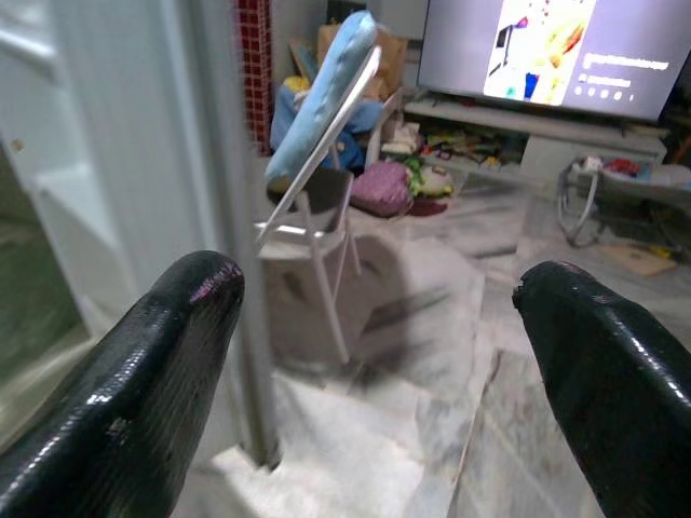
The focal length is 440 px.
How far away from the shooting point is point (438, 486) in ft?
2.974

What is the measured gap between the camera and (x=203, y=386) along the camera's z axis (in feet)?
0.262

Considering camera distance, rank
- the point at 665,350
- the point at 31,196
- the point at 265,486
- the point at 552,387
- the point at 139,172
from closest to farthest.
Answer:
1. the point at 665,350
2. the point at 552,387
3. the point at 139,172
4. the point at 31,196
5. the point at 265,486

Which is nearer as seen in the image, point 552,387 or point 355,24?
point 552,387

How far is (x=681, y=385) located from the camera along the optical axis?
0.197ft

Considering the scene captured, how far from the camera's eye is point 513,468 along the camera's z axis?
940 mm

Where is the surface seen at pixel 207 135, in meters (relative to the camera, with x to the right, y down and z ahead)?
(-0.128, -0.114, 0.410)

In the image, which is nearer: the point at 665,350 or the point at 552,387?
the point at 665,350

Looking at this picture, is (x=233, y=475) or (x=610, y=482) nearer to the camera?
(x=610, y=482)

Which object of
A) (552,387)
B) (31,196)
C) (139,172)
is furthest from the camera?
(31,196)

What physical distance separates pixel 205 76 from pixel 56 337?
0.716 meters

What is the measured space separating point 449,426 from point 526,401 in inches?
8.63

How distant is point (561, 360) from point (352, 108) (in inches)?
30.16

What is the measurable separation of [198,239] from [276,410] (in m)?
0.685

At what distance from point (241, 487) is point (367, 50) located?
95.5cm

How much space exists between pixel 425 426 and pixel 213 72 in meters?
0.899

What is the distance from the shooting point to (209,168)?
0.425 meters

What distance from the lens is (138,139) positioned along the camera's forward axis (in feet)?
1.348

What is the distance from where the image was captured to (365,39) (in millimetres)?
939

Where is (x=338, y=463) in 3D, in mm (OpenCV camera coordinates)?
(-10, 445, 930)

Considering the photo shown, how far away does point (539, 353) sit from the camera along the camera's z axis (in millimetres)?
95

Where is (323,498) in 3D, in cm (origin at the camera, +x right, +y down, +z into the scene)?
(-4.0, 48.6, 87.1)

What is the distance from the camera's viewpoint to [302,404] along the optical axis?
41.15 inches
